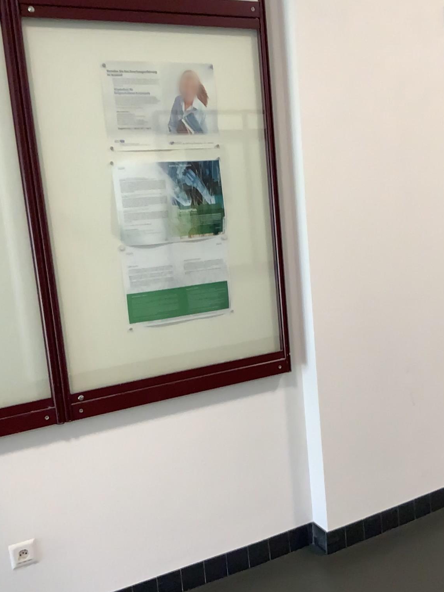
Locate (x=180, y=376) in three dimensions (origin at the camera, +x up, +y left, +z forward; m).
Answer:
(-0.30, 0.15, 2.36)

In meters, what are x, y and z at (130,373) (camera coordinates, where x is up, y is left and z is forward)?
(-0.28, 0.33, 2.30)

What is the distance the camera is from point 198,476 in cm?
247

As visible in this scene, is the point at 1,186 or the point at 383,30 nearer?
the point at 1,186

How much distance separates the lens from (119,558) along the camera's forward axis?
92.5 inches

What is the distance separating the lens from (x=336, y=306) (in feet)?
8.37

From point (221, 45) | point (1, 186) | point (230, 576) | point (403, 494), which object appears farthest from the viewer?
point (403, 494)

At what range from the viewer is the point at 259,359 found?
2504 mm

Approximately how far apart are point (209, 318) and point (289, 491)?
856 millimetres

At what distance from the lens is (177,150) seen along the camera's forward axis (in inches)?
89.8

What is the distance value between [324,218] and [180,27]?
2.89 ft

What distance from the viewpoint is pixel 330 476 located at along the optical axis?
2.61 meters

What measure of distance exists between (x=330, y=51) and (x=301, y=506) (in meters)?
1.87

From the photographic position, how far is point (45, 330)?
213cm

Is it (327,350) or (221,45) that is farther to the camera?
(327,350)

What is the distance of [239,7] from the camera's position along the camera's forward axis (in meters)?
2.30

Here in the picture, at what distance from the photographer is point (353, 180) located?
2.54m

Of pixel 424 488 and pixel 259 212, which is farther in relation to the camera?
pixel 424 488

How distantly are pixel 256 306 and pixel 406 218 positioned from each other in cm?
78

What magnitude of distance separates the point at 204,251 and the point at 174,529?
1.09 m

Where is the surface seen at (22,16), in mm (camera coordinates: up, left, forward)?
(879, 627, 2003)

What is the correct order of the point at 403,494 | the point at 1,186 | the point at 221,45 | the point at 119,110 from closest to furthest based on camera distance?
1. the point at 1,186
2. the point at 119,110
3. the point at 221,45
4. the point at 403,494

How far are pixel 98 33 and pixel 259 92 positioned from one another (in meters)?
0.64
